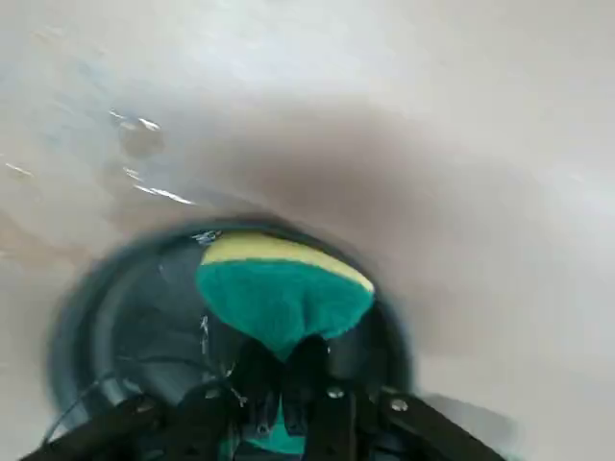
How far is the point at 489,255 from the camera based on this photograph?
17.5 cm

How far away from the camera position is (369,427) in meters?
0.097

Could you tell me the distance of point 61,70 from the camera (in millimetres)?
147

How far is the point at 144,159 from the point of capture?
0.522 feet

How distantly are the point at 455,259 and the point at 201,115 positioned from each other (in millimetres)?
131

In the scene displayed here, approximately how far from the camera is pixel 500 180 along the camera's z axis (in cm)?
16.3

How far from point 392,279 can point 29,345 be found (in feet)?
0.618

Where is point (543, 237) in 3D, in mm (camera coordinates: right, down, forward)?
(109, 1, 172)

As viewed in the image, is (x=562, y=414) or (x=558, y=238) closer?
(x=558, y=238)

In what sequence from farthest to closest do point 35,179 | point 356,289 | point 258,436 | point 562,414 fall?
point 562,414 → point 35,179 → point 356,289 → point 258,436

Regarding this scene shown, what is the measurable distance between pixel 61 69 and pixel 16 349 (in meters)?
0.143

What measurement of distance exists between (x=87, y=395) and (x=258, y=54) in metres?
0.194

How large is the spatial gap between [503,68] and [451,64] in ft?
0.069

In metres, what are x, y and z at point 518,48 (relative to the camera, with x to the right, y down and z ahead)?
(0.082, -0.074, 0.146)

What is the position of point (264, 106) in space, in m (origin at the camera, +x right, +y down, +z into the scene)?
(-0.019, -0.053, 0.152)

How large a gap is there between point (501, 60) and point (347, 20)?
0.208 ft

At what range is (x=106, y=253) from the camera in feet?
0.569

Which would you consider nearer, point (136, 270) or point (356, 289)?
point (356, 289)

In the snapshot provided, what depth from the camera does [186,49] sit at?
0.145 metres

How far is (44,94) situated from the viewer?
0.493ft

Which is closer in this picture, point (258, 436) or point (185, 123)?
point (258, 436)

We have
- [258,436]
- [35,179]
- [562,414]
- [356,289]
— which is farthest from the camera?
[562,414]

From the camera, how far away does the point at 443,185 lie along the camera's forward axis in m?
0.164
